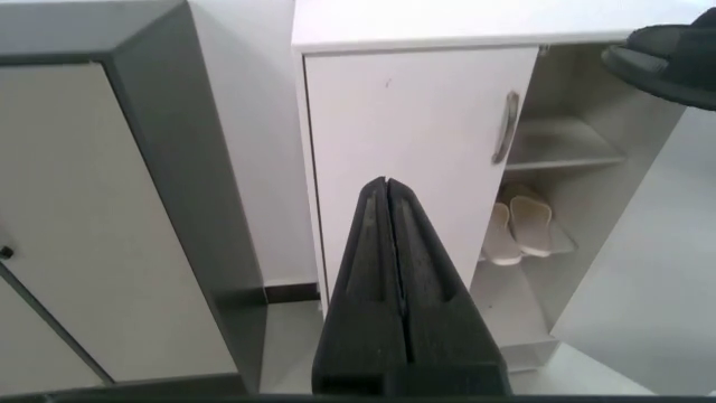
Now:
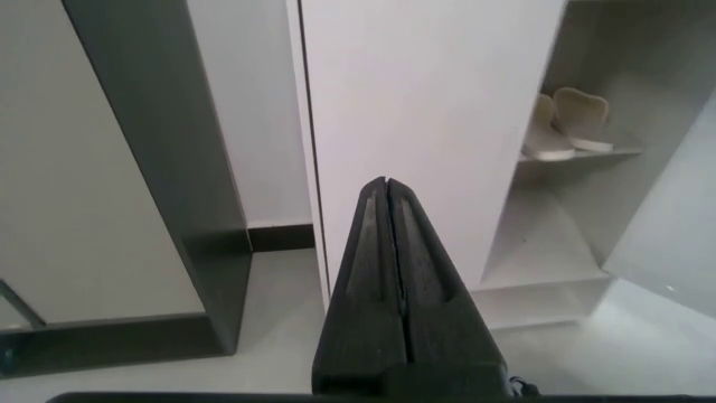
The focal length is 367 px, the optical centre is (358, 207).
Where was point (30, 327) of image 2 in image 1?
[103, 384]
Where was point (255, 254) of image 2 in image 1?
[270, 305]
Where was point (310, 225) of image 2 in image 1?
[315, 282]
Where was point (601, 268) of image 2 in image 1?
[549, 333]
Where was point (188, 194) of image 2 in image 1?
[226, 286]
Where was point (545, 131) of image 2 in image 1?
[502, 233]
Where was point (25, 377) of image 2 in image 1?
out of view
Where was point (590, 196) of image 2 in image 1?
[543, 273]
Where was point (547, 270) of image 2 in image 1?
[507, 335]
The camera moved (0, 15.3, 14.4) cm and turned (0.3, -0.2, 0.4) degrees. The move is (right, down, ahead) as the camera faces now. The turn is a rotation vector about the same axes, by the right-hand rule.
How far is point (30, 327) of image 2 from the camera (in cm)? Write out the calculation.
In image 1: (103, 384)
Lens distortion: small
Corrected for the turn = (103, 384) rotated by (-0.3, 0.2, -0.4) degrees = (105, 388)
Parallax in x = 105 − 30 = 75 px
Pixels from centre = 105 − 358 = -253 px
Depth = (focal length × move right − pixels from centre × move ahead) / parallax = (367 × 0 − (-253) × 14.4) / 75 = (0 − (-3643.2)) / 75 = 3643.2 / 75 = 48.6 cm
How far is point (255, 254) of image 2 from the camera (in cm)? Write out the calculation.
In image 1: (270, 305)
Lens distortion: small
Corrected for the turn = (270, 305) rotated by (-0.3, 0.2, -0.4) degrees = (272, 308)
Parallax in y = 308 − 254 = 54 px
Pixels from centre = 308 − 207 = 101 px
Depth = (focal length × move down − pixels from centre × move ahead) / parallax = (367 × 15.3 − 101 × 14.4) / 54 = (5615.1 − 1454.4) / 54 = 4160.7 / 54 = 77.0 cm
